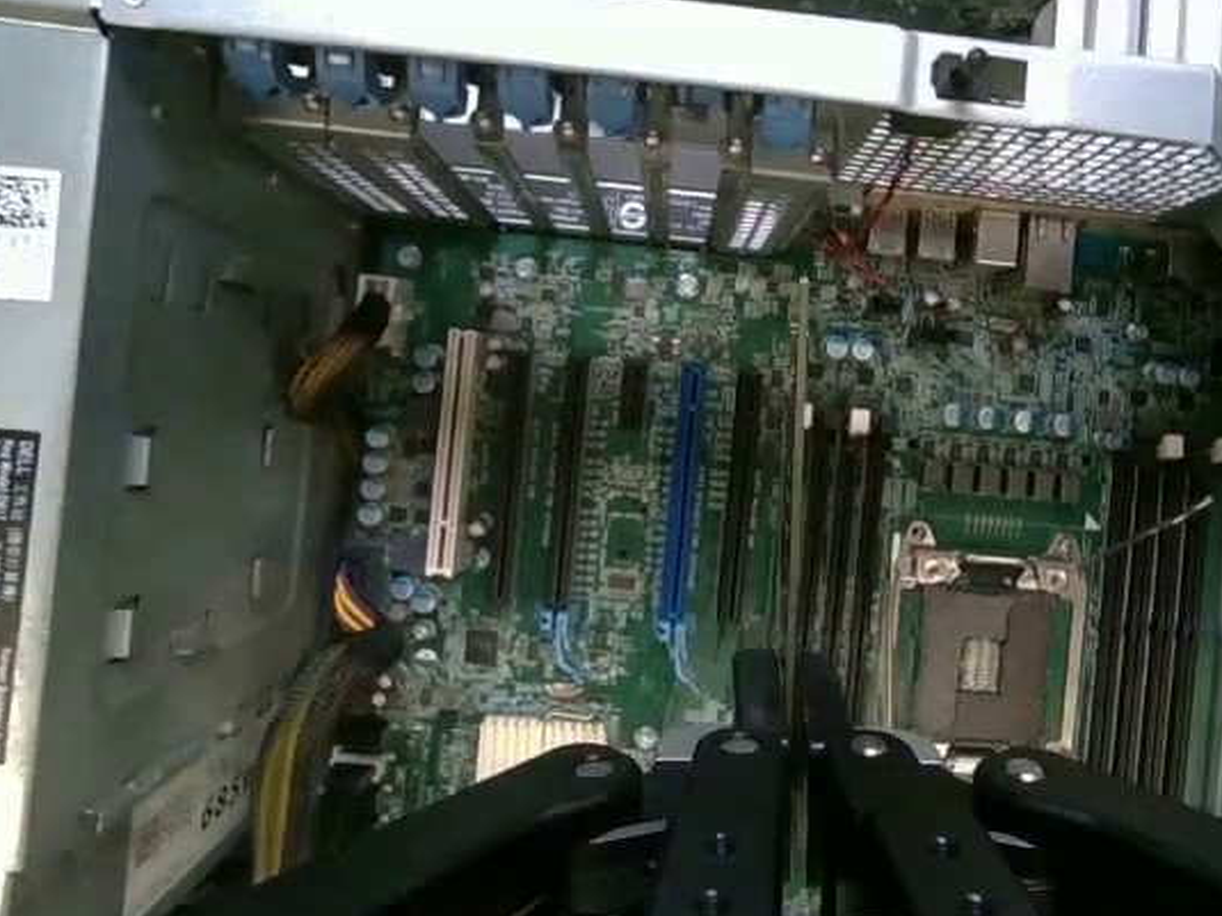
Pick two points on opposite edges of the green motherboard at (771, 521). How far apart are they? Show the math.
Real span ≈ 27.6 cm
Endpoints: (352, 523), (1106, 520)
Apparent span = sqrt((1106 - 352)^2 + (523 - 520)^2) = 754 px
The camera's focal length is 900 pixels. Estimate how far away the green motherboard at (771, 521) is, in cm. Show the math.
Depth = focal length * real span / apparent span = 900 * 27.6 / 754 = 32.9 cm
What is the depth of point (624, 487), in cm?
32.7
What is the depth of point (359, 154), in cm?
23.5
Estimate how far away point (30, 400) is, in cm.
17.3
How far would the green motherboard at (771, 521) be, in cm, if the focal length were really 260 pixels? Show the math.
Depth = focal length * real span / apparent span = 260 * 27.6 / 754 = 9.5 cm
